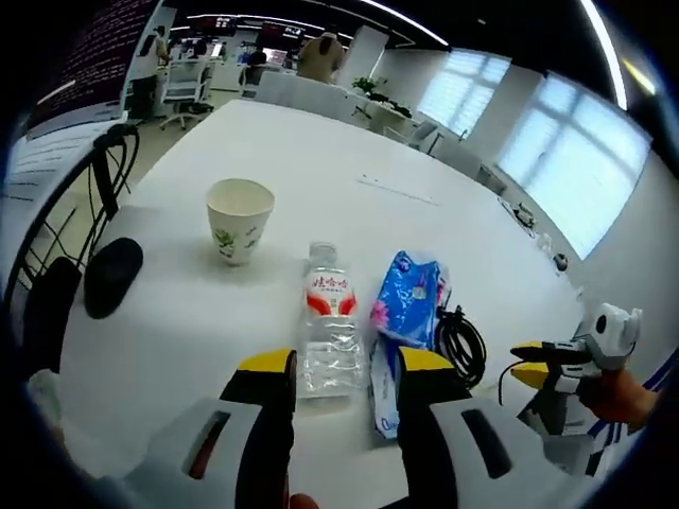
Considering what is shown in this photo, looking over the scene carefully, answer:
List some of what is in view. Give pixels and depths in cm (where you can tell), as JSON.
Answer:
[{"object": "black mouse", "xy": [112, 276]}, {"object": "flat blue packet", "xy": [382, 395], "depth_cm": 18.6}, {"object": "coiled black cable", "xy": [458, 339]}, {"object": "white table", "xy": [318, 138], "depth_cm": 63.2}, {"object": "clear water bottle", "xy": [329, 334]}, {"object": "blue tissue pack", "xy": [408, 297], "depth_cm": 26.4}]

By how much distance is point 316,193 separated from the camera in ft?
1.32

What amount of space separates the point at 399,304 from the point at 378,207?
0.26 meters

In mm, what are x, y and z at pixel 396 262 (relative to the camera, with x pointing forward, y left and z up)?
(291, -66, -13)

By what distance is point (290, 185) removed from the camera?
1.276 feet

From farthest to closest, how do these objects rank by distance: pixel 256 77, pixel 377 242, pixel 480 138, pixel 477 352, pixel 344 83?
pixel 344 83 → pixel 480 138 → pixel 256 77 → pixel 377 242 → pixel 477 352

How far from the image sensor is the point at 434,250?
42.7 cm

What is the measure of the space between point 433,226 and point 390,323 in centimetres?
34.3

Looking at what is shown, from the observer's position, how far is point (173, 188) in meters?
0.27

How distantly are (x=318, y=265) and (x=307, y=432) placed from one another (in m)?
0.17

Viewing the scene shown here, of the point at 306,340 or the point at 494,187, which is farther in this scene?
the point at 494,187

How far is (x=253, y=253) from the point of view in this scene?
25.8 cm

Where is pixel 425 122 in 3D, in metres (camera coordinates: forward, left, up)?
(2.252, -0.960, 1.570)

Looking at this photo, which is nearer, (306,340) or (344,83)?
(306,340)

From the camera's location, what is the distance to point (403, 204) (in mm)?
515

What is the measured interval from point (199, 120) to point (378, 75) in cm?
455.7

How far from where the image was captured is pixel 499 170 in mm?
2232

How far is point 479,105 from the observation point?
2.40 meters
